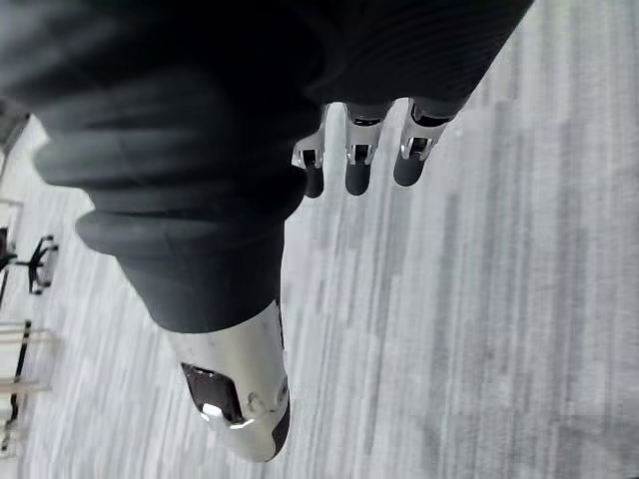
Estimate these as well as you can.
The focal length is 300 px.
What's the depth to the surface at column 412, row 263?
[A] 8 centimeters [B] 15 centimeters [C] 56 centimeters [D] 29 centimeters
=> [C] 56 centimeters
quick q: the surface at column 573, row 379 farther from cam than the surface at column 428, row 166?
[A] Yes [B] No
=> [B] No
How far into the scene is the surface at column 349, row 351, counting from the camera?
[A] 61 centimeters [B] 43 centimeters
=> [A] 61 centimeters
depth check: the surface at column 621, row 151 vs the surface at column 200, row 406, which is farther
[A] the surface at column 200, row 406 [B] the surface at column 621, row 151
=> [B] the surface at column 621, row 151
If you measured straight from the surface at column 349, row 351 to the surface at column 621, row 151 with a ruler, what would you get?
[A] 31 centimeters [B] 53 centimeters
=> [B] 53 centimeters
